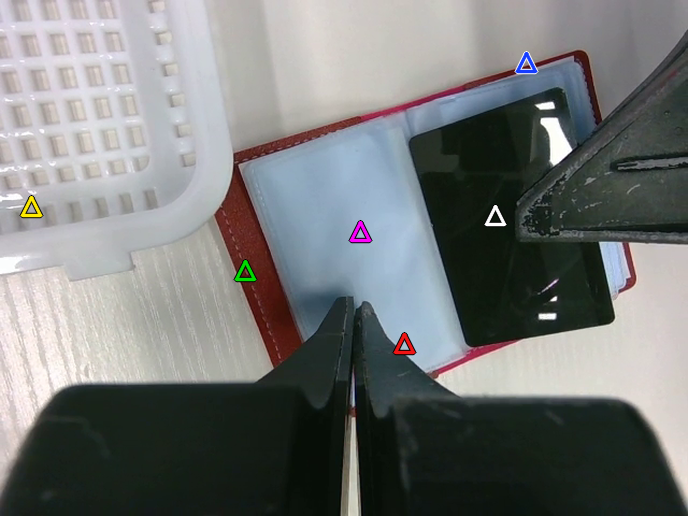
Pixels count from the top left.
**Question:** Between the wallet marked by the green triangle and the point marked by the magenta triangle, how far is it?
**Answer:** ~4.3 centimeters.

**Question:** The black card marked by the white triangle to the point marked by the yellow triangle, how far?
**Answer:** ~15.8 centimeters.

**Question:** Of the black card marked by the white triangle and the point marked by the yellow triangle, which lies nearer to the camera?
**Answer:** The point marked by the yellow triangle.

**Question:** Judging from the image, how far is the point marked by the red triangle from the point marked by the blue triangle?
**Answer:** ~12.4 centimeters.

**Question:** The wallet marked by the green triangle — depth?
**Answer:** ~14.6 centimeters.

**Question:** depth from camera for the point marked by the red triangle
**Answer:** ~16.2 centimeters.

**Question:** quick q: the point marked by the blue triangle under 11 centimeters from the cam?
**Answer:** No.

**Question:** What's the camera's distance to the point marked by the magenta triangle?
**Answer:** ~15.5 centimeters.

